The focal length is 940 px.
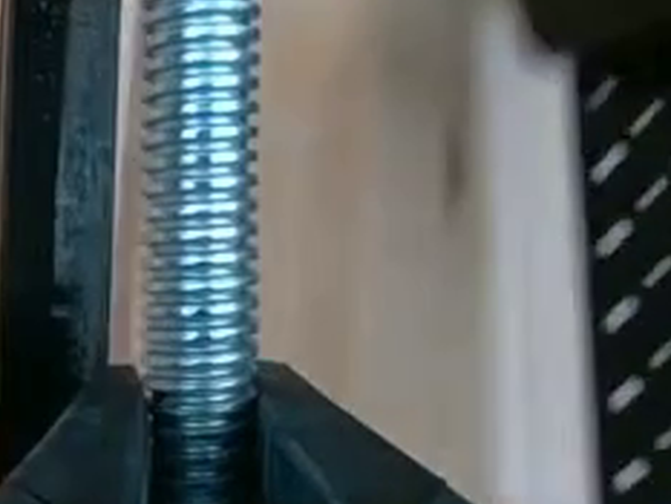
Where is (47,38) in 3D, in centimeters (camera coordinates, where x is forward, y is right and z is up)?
(11.1, -3.6, 2.7)

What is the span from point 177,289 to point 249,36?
0.027m

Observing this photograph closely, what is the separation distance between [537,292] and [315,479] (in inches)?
11.98

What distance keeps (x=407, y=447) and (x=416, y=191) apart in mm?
84

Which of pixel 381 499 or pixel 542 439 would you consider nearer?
pixel 381 499

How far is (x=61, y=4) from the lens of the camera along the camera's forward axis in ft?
0.365

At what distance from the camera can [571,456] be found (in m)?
0.374

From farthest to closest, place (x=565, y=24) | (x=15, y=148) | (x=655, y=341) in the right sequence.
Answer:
(x=655, y=341) > (x=565, y=24) > (x=15, y=148)

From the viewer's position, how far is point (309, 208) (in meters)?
0.286

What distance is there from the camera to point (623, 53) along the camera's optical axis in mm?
262

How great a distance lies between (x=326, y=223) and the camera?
0.290 m

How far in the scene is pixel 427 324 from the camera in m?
0.321

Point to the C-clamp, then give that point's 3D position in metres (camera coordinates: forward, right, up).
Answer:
(203,145), at (0.092, -0.013, 0.011)

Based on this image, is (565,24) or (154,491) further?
(565,24)

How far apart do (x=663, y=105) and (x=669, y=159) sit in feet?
0.059

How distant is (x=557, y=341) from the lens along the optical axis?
0.377 m

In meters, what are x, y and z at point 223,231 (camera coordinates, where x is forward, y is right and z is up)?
(0.093, -0.011, 0.002)

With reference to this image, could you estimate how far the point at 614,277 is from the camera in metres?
0.335
